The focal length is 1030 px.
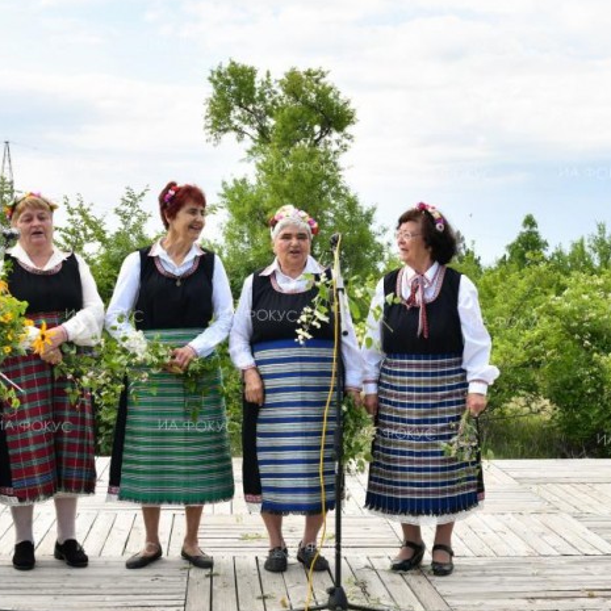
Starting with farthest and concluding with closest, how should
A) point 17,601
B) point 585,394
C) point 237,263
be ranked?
point 237,263 → point 585,394 → point 17,601

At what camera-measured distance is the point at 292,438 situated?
4155 millimetres

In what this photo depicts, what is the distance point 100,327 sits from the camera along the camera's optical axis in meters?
4.25

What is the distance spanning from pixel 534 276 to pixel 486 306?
511 mm

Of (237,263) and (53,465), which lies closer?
(53,465)

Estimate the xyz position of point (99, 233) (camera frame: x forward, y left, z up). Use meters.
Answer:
(8.46, 1.70, 0.60)

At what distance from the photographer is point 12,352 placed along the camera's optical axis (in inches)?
153

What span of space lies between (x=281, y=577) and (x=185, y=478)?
1.88 feet

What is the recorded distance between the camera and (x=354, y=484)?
628cm

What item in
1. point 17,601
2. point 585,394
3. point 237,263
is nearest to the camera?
point 17,601

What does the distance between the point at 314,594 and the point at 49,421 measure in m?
1.29

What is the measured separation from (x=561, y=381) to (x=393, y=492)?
4179mm

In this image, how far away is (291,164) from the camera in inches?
519

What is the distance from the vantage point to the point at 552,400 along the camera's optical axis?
825 centimetres

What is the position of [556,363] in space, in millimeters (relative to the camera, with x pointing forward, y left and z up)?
(8190, -2000, -461)

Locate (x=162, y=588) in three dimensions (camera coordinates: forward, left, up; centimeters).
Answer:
(410, 57, -113)

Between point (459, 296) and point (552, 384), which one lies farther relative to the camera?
point (552, 384)

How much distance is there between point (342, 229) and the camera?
1316 centimetres

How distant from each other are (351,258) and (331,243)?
381 inches

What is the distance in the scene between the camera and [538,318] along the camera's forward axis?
8638 millimetres

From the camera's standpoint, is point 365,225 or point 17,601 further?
point 365,225

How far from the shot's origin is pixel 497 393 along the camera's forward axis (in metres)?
8.43

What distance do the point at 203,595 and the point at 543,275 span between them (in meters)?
6.35
